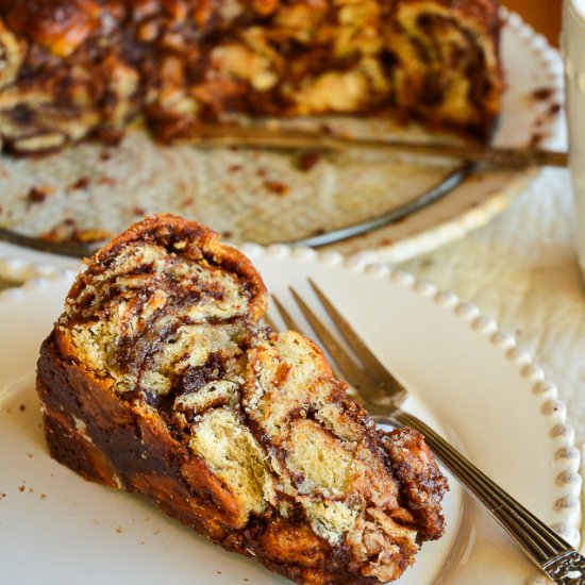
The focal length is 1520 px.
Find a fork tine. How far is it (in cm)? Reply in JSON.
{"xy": [360, 346], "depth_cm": 44.3}
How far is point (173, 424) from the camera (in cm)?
37.2
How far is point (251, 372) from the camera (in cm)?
38.2
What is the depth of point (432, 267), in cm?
52.7
